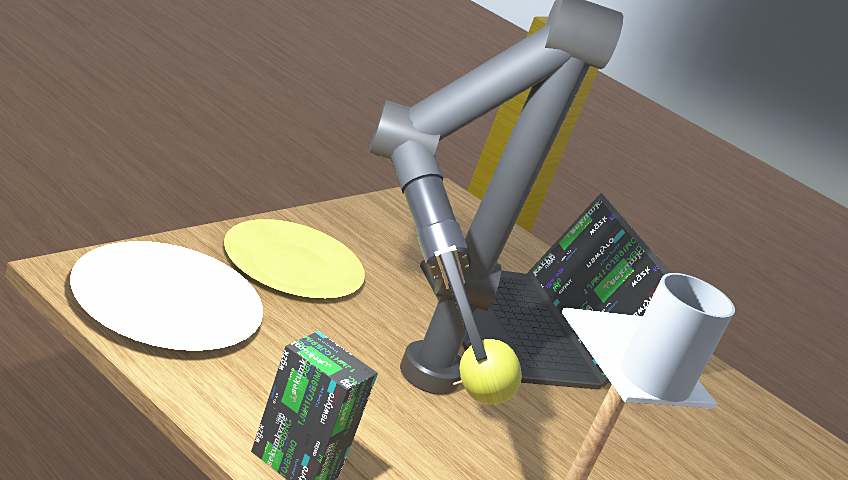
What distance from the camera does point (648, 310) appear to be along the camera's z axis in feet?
3.673

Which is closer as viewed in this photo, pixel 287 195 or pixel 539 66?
pixel 539 66

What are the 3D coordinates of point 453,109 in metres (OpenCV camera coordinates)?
(0.035, -0.154, 1.315)

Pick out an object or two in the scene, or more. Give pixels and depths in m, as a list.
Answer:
- plate (166, 295): 1.557 m
- box (313, 409): 1.262 m

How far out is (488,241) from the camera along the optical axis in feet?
4.772

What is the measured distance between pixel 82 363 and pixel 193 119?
1504 millimetres

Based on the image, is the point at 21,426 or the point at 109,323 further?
the point at 21,426

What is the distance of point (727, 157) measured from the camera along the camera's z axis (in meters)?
5.498

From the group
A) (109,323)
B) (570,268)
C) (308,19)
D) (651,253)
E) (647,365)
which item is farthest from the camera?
(308,19)

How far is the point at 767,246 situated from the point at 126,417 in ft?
9.941

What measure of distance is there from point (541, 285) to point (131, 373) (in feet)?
2.593

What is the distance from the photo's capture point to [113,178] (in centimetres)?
327.7

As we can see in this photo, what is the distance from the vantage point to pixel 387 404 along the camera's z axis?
1509mm

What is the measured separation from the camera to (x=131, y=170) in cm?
335.7

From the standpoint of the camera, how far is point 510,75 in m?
1.291

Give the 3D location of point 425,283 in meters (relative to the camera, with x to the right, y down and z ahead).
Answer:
(0.002, 0.072, 1.844)

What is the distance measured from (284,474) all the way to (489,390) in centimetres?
27.9

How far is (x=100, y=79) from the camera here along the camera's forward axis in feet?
12.673
